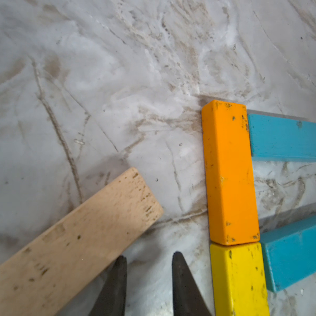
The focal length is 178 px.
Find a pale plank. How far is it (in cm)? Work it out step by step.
Pixel: (63, 245)
Edges: (38, 236), (80, 291)
Span in pixels = sqrt((80 - 38)**2 + (291 - 236)**2) = 69 px
Real span ~ 2.9 cm
Distance from the camera = focal length * real span / span in pixels = 178 * 2.9 / 69 = 7.5 cm
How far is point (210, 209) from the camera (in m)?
0.117
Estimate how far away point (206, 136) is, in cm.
12.3
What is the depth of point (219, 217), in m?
0.110
